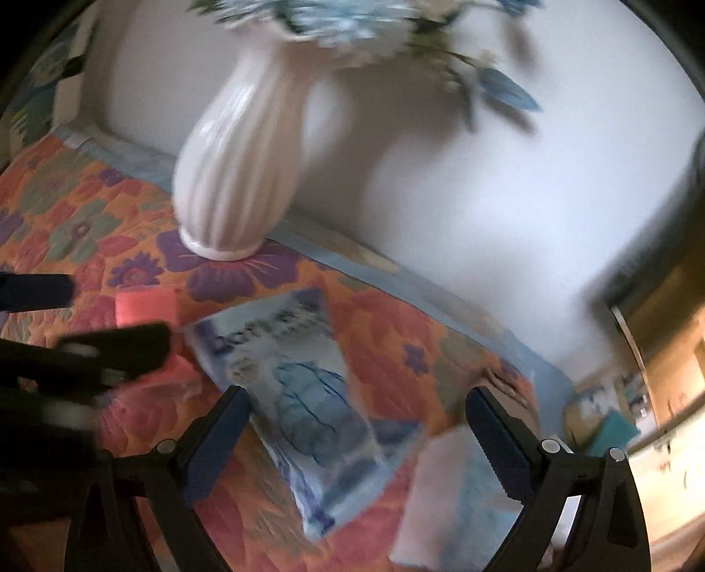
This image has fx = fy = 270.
measured depth of the spot at pixel (450, 314): 0.279 metres
nearer to lens (the spot at pixel (276, 536) / the spot at pixel (408, 400)): the spot at pixel (276, 536)
dist the spot at pixel (358, 152) to the spot at pixel (254, 451): 0.251 metres
estimated depth of the spot at pixel (406, 479): 0.147 metres
sensor-to-spot at pixel (491, 196) distance: 0.229 metres
depth at the spot at pixel (358, 152): 0.223 metres
the spot at pixel (254, 451) camera depth: 0.122 metres
measured distance the spot at pixel (276, 536) to the spot at pixel (491, 196): 0.317 metres
